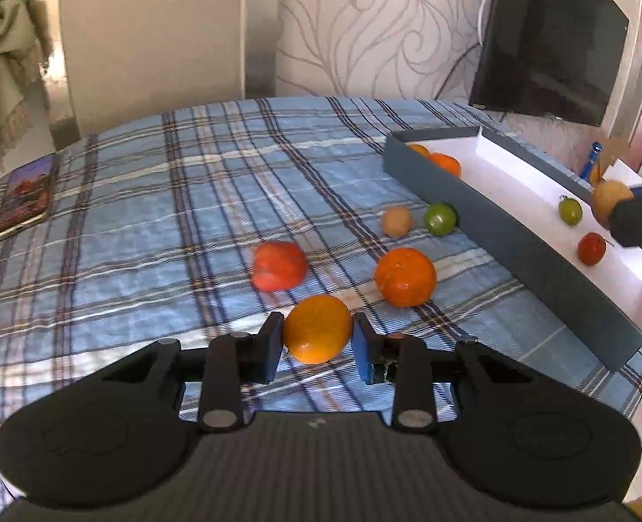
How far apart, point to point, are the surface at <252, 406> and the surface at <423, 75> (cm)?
73.6
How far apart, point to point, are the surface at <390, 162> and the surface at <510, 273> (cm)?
16.5
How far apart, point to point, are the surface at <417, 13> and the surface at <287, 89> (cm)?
32.7
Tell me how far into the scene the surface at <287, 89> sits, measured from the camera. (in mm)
559
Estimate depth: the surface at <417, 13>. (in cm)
52.2
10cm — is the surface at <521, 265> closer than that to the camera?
No.
